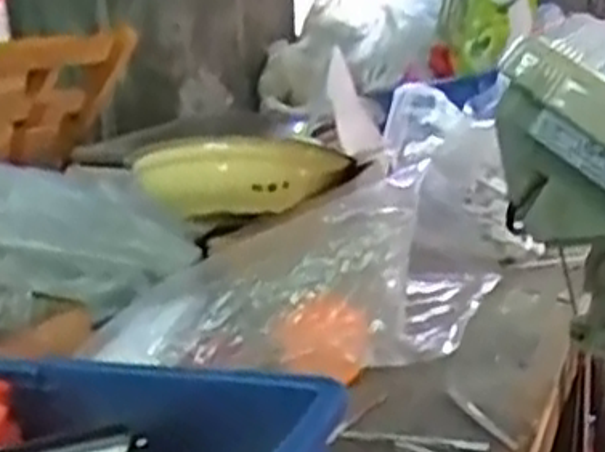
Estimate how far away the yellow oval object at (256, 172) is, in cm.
88.1
